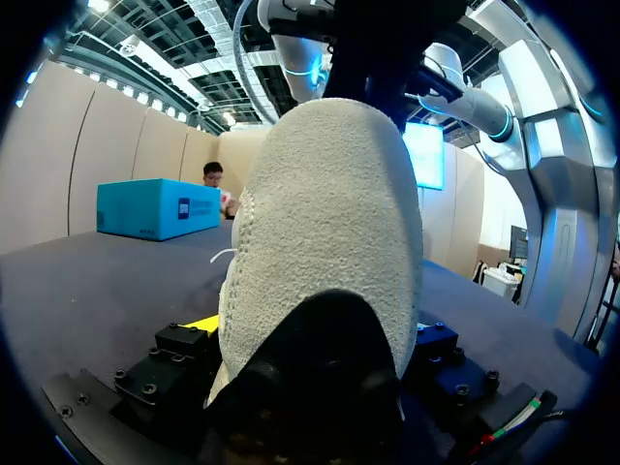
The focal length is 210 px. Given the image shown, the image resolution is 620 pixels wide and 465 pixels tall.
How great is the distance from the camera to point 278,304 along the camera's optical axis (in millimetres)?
61

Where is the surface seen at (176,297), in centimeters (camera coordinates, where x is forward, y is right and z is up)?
(16.6, -12.9, -6.0)

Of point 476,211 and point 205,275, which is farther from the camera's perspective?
point 476,211

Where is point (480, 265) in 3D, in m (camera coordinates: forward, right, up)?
(2.067, 2.374, -0.393)

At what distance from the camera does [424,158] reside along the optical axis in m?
1.602

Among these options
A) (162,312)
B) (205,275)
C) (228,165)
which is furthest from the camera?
(228,165)

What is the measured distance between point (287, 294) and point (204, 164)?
2.924 metres

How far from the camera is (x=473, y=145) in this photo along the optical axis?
2866 millimetres

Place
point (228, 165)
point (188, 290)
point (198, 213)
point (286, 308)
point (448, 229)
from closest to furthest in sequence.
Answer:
point (286, 308) → point (188, 290) → point (198, 213) → point (448, 229) → point (228, 165)

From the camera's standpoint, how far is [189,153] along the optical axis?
7.140ft

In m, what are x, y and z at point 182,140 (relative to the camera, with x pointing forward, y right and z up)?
(2.020, -1.577, 1.216)

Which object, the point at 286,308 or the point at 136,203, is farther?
the point at 136,203

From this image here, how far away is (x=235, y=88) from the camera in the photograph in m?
3.741

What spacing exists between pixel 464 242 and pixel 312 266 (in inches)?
119.66

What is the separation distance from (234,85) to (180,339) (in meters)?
5.345

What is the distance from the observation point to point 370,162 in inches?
2.49

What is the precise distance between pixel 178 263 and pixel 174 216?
0.228m

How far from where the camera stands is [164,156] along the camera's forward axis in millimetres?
1798

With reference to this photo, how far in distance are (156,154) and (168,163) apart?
0.749 feet

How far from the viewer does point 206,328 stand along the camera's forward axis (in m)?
0.086

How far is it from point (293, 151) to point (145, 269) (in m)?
0.272

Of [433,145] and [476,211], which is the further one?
[476,211]

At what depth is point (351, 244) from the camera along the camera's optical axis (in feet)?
0.198
